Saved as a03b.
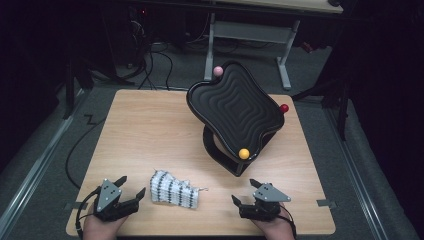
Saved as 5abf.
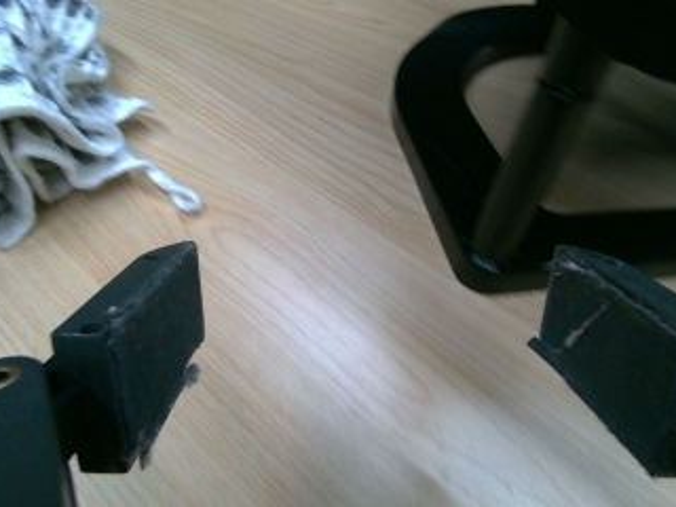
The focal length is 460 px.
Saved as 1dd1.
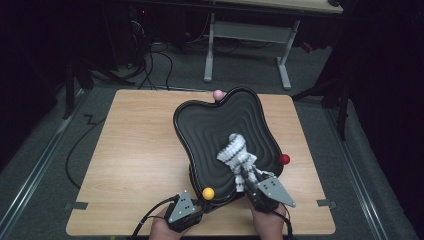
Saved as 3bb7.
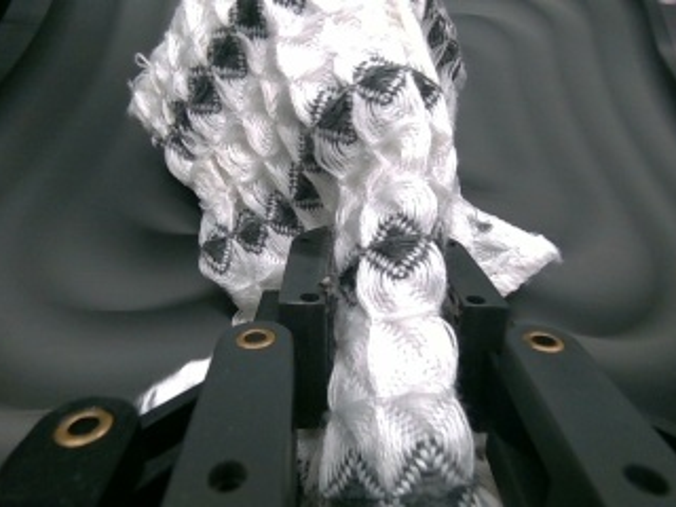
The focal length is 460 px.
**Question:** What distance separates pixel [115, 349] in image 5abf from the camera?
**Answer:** Measured from the camera, pixel [115, 349] in image 5abf is 6.5 cm away.

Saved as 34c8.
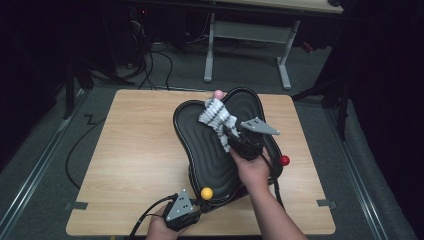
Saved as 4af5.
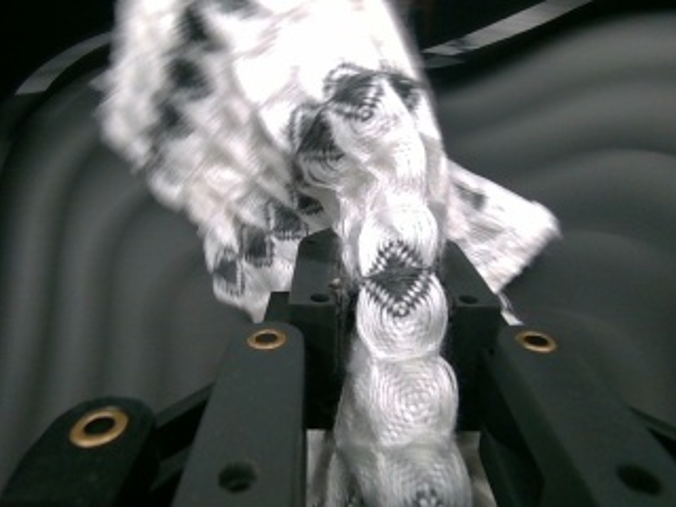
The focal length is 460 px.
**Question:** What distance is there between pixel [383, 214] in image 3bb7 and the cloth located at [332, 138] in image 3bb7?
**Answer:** Pixel [383, 214] in image 3bb7 and the cloth located at [332, 138] in image 3bb7 are 1.9 cm apart.

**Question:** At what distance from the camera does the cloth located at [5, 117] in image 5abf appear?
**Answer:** In camera coordinates, the cloth located at [5, 117] in image 5abf has a depth of 14.8 cm.

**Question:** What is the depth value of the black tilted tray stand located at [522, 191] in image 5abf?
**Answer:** From where the picture was taken, the black tilted tray stand located at [522, 191] in image 5abf is about 14.3 cm away.

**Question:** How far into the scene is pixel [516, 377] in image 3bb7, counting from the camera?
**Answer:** From where the picture was taken, pixel [516, 377] in image 3bb7 is about 7.1 cm away.

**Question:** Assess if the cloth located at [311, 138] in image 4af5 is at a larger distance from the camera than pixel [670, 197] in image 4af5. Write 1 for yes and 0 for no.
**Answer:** 0

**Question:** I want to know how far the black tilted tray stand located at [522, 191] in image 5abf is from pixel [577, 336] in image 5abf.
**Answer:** The vector from the black tilted tray stand located at [522, 191] in image 5abf to pixel [577, 336] in image 5abf has a length of 6.8 cm.

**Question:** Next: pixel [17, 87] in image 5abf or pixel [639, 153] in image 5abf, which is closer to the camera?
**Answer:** Of pixel [17, 87] in image 5abf and pixel [639, 153] in image 5abf, nearest the camera position is pixel [17, 87] in image 5abf.

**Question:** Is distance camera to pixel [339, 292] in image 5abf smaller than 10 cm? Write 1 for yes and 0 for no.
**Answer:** 0

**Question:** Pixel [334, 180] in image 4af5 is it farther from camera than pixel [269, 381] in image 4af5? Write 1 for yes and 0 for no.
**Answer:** 1

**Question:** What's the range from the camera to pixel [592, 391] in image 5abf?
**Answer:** Pixel [592, 391] in image 5abf lies at roughly 8.2 cm from the camera.

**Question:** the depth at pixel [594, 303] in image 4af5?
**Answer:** The camera is separated from pixel [594, 303] in image 4af5 by 15.4 cm.

